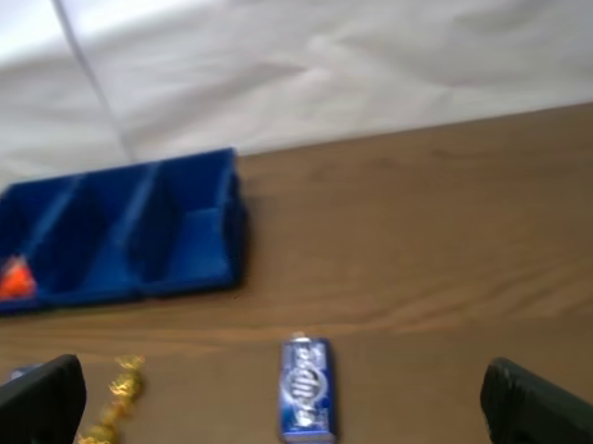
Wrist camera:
Checking: how far is the blue mint box seen at x=307, y=376 from my camera right now? In inches, please. Use a full sentence.
The blue mint box seen at x=307, y=376 is at a depth of 12.4 in.

gripper has to go right for the blue tray seen at x=125, y=231? True or false?
False.

What horizontal-and-vertical displacement aligns the gripper with the blue mint box seen at x=307, y=376? In inches, please. Use a full sentence.
Lining the jaws up with the blue mint box seen at x=307, y=376 requires a translation of 0.5 in right and 6.8 in down.

What's the along-axis gap between the gripper tips and the blue tray seen at x=125, y=231? In inches, please. Use a full sentence.
Along where the gripper points, the separation between its tips and the blue tray seen at x=125, y=231 is 10.8 in.

